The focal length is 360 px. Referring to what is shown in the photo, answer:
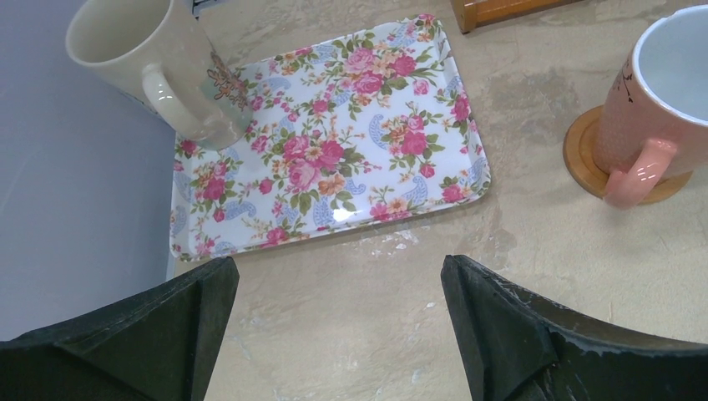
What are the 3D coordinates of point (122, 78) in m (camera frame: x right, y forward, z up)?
(-0.174, 0.261, 0.092)

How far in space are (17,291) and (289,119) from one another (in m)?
0.255

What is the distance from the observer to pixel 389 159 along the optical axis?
1.083 feet

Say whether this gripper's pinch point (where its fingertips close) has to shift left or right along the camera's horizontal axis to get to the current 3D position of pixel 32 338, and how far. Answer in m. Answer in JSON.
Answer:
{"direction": "left", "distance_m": 0.056}

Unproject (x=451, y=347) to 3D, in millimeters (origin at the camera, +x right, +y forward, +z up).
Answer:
(69, 267, -107)

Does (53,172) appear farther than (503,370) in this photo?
Yes

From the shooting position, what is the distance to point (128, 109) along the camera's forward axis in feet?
1.239

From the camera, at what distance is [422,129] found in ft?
1.095

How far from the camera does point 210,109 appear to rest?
32.0 centimetres

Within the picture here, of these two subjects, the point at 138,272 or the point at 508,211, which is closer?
the point at 508,211

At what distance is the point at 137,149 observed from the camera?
0.380m

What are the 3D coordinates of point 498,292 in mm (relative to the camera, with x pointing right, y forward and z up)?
(39, 100, -25)

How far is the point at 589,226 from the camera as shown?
27.6cm

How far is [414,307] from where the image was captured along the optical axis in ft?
0.928

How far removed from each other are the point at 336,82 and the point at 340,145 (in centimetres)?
7.7

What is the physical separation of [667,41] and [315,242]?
0.282 m

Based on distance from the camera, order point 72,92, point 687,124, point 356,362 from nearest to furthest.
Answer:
point 687,124 < point 356,362 < point 72,92

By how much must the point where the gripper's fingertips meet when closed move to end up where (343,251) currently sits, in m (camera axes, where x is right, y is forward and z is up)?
(-0.006, 0.164, -0.017)

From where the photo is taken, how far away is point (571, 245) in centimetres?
27.3

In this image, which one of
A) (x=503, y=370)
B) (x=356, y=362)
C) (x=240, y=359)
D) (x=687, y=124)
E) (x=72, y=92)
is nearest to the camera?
(x=503, y=370)

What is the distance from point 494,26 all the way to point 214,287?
14.41 inches

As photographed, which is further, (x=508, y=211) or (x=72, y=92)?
(x=72, y=92)

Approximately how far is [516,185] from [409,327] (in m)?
0.146

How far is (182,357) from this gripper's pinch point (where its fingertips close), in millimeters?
65

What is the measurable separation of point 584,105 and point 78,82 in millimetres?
457

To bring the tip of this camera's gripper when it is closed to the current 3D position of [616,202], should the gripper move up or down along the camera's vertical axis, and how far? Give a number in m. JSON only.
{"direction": "up", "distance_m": 0.026}

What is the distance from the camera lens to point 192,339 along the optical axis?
0.110 meters
